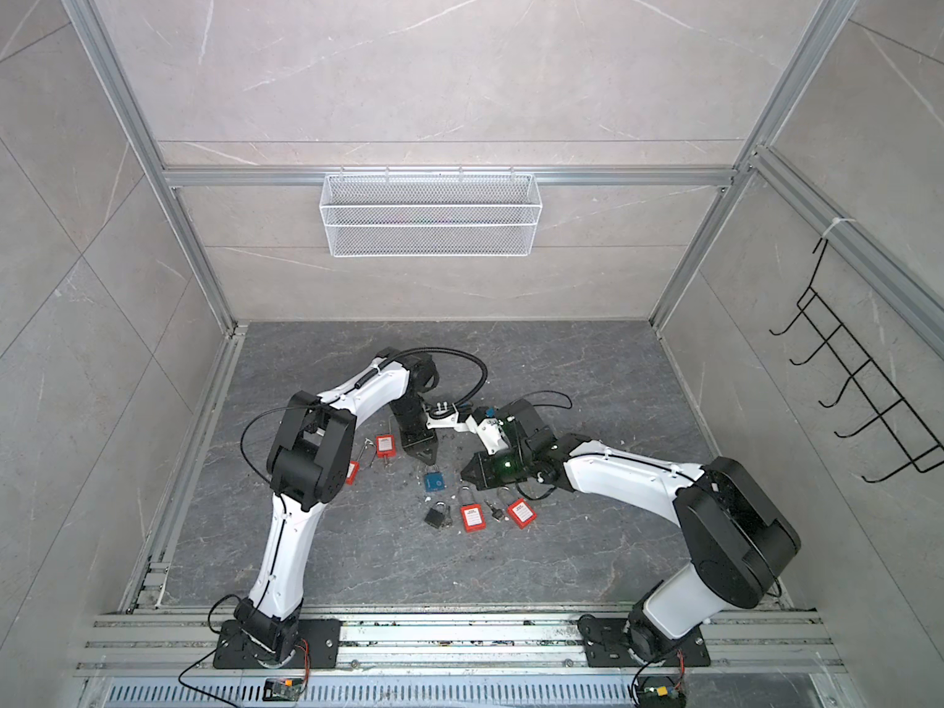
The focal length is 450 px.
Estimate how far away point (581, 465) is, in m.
0.619
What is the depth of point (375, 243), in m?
0.981
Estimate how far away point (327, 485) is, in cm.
57.4
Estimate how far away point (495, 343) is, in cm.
119.1
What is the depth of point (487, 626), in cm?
77.8
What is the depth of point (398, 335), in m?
1.212
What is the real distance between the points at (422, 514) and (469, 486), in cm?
11.3
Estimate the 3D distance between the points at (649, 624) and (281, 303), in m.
1.057
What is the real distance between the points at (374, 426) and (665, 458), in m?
0.644
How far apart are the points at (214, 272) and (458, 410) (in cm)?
74.5
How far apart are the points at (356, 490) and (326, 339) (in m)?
0.439
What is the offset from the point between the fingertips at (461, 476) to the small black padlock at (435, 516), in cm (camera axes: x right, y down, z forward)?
-4.9, 8.2, 0.9
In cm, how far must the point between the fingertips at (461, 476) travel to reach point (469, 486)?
6.2
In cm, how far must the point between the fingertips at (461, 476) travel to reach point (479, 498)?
7.6
